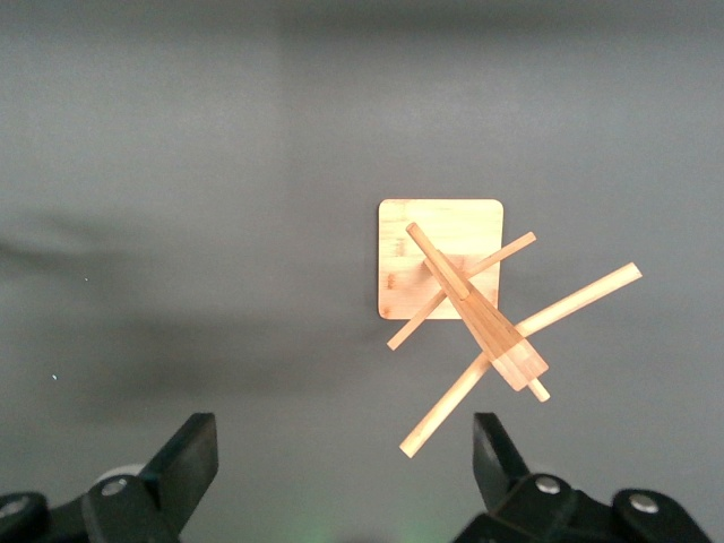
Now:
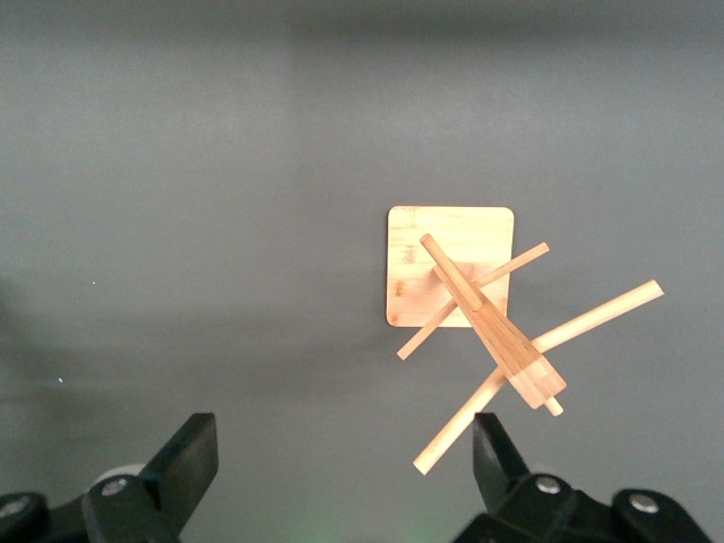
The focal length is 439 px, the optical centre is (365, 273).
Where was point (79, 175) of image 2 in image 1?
[71, 172]
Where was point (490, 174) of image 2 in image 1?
[479, 167]
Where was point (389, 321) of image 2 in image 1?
[381, 314]
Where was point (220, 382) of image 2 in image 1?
[214, 377]
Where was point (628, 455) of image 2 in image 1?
[619, 444]
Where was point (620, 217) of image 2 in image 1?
[608, 208]
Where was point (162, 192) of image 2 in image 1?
[153, 188]
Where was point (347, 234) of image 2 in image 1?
[339, 228]
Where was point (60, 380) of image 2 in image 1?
[54, 377]
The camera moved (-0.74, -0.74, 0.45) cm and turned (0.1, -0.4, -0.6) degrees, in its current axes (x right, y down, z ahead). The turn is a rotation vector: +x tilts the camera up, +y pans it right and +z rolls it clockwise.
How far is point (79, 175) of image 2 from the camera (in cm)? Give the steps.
In image 1: (71, 172)
Lens distortion: small
Corrected for the turn = (71, 172) rotated by (-0.1, 0.4, 0.6) degrees = (77, 170)
Shift in y = 170 - 175 = -5 px, too small to triangulate
Estimated depth ~ 56.3 cm
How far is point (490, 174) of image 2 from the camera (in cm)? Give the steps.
In image 1: (479, 167)
Lens distortion: small
Corrected for the turn = (479, 167) rotated by (-0.1, 0.4, 0.6) degrees = (483, 169)
Shift in x = 483 - 490 = -7 px, too small to triangulate
Estimated depth ~ 55.6 cm
